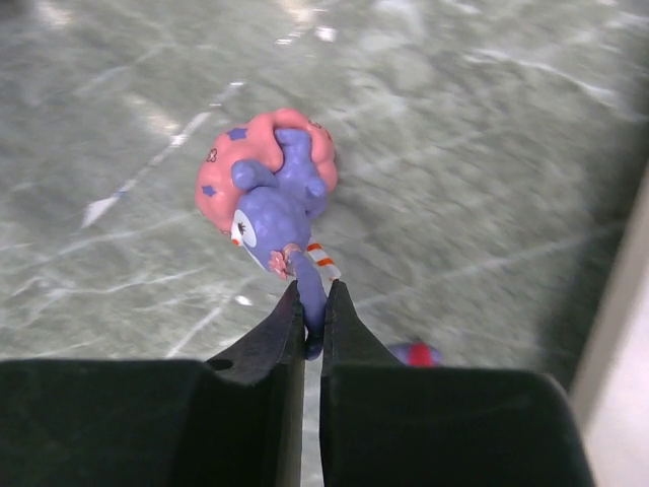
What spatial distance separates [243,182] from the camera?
0.463 feet

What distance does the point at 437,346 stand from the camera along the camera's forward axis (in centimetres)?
24.7

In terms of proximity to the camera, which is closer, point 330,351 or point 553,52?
point 330,351

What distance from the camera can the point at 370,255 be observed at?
0.723 feet

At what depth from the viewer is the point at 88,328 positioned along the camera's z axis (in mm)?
224

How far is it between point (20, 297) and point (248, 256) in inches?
4.95

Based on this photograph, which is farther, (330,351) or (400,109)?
(400,109)

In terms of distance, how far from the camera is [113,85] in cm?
17.9

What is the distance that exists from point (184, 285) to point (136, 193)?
55mm

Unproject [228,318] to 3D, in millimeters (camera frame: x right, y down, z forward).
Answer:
(-59, 44, 228)

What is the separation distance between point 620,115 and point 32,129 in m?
0.287

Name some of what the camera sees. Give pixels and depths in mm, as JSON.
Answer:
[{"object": "purple bunny toy", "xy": [274, 198], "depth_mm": 142}]

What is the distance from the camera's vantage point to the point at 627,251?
172 millimetres

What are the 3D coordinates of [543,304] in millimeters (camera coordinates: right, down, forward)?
(129, 39, 242)

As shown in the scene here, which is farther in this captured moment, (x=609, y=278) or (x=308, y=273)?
(x=609, y=278)

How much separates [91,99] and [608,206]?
272 millimetres

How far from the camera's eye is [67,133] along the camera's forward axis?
0.185m

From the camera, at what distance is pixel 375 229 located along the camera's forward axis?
8.47 inches
